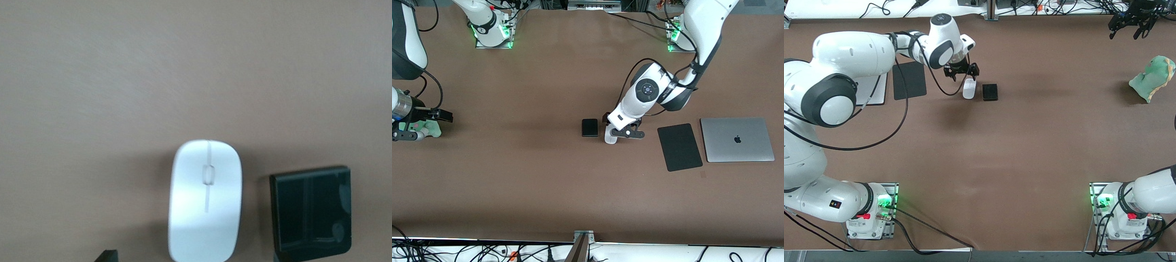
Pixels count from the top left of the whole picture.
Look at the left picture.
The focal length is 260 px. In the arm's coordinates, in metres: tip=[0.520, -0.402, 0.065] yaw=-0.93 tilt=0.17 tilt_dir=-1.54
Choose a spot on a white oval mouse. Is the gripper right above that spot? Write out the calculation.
White oval mouse: at (205, 203)
Spot straight below the gripper: (190, 220)
Offset right in the image ~ 0.013 m
Offset up in the image ~ 0.014 m
Image right, in the arm's axes = (cos(yaw), sin(yaw)) = (cos(-0.93), sin(-0.93)) = (0.598, -0.802)
Image up, in the arm's axes = (-sin(yaw), cos(yaw)) = (0.802, 0.598)
Move = offset right * image right + offset up * image up = 0.013 * (0.598, -0.802) + 0.014 * (0.802, 0.598) = (0.019, -0.002) m
Target = tip + move = (0.520, -0.402) + (0.019, -0.002) = (0.539, -0.404) m
Distance to move = sqrt(0.019**2 + (-0.002)**2) = 0.019 m
Lined up (within 0.02 m)? 0.019 < 0.02, so yes
